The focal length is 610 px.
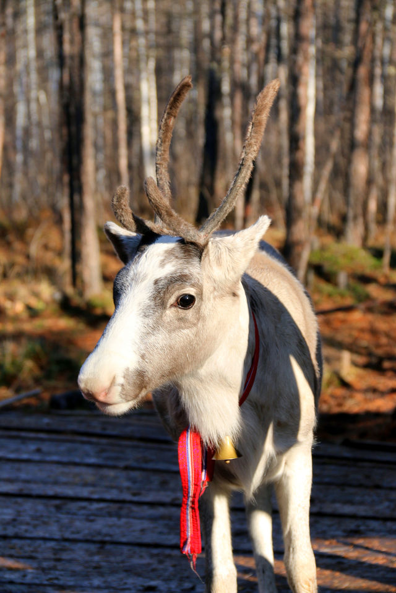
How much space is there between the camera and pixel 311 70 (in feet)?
58.6

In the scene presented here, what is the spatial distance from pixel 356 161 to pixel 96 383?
45.8 ft

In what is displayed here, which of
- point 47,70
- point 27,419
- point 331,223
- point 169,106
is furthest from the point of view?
point 47,70

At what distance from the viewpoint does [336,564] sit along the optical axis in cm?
341

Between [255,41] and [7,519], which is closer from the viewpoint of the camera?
[7,519]

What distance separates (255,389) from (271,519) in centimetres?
104

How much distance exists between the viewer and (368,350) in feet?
29.7

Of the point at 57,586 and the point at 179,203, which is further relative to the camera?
the point at 179,203

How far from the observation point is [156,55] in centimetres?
2042

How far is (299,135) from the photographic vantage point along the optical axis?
10703 millimetres

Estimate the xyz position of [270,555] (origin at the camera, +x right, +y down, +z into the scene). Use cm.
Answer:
(38, 136, 321)

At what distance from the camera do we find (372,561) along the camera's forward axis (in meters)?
3.40

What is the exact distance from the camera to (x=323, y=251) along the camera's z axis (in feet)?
44.6

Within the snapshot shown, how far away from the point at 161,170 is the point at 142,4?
22.4 m

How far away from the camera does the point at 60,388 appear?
7.75 metres

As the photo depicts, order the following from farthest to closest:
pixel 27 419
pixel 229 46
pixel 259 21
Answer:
pixel 259 21, pixel 229 46, pixel 27 419

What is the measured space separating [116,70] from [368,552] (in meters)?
12.5

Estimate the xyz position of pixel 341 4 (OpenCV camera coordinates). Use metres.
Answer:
(6.53, -13.29, 27.78)

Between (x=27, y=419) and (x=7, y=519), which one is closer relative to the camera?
(x=7, y=519)

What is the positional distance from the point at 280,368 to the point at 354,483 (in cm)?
208

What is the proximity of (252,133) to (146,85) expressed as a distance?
19.2m

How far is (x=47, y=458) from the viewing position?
192 inches

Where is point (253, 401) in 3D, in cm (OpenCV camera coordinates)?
(25, 47, 275)
